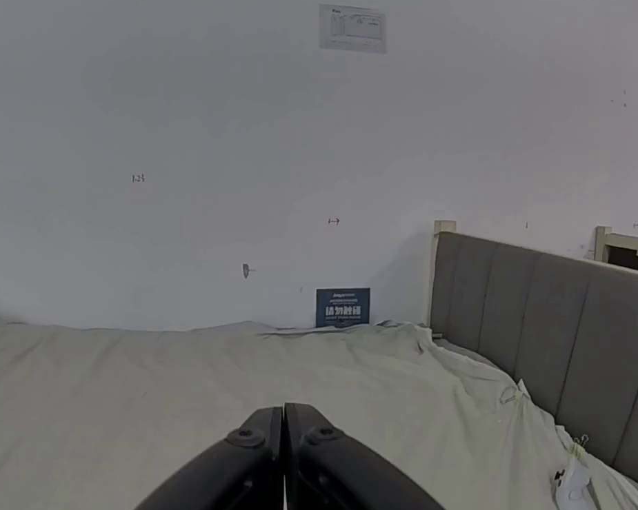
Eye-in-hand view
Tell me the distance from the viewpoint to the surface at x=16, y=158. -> Estimated at 1.007 meters.
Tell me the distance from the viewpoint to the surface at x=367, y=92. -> Estimated at 1.171 meters.
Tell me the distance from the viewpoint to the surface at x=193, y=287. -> Estimated at 1.167 meters.
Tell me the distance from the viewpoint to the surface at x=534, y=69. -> Estimated at 1.255 meters.
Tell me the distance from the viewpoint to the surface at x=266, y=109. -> Estimated at 1.128 meters.
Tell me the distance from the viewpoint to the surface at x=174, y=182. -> Estimated at 1.115 meters.
